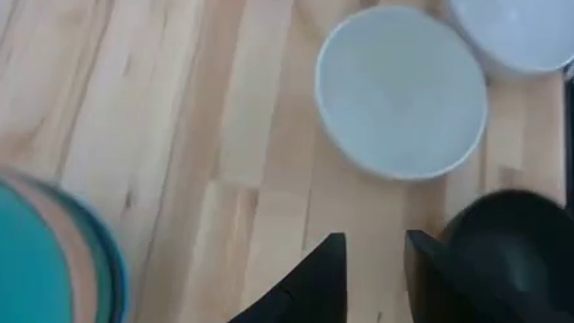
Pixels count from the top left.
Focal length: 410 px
<question>What's the camera depth reading for the spot at pixel column 160, row 14?</question>
<answer>40.0 centimeters</answer>
<question>How far are the spot at pixel column 399, row 14 and the spot at pixel column 370, row 19 from each other?</question>
<answer>2.7 centimeters</answer>
<question>How far off is the spot at pixel column 37, row 280 from the spot at pixel column 160, row 14?</question>
<answer>28.7 centimeters</answer>
<question>Could you figure out which of the spot at pixel column 487, row 46 and the spot at pixel column 37, row 280 is farther away?</question>
<answer>The spot at pixel column 487, row 46</answer>
<question>does the camera sit more than 20 centimeters from the spot at pixel column 183, row 63
Return a boolean.</question>
<answer>True</answer>
<question>Distance of the spot at pixel column 399, row 14 from the lens?</question>
<answer>35.1 centimeters</answer>
